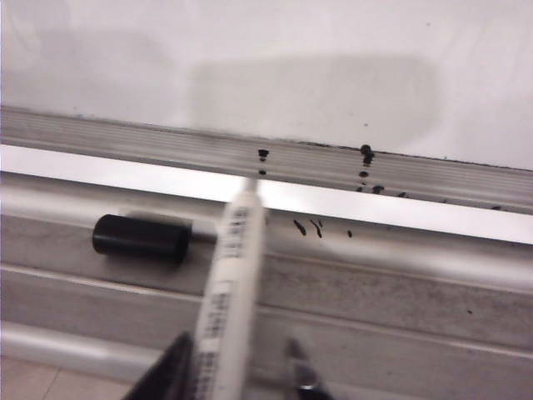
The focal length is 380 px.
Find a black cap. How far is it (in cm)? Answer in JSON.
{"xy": [140, 239], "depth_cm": 14.5}
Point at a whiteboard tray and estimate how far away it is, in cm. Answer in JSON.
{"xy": [400, 275], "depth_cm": 14.4}
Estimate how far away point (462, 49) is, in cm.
10.9
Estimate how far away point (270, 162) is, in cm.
14.6
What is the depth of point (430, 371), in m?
0.119
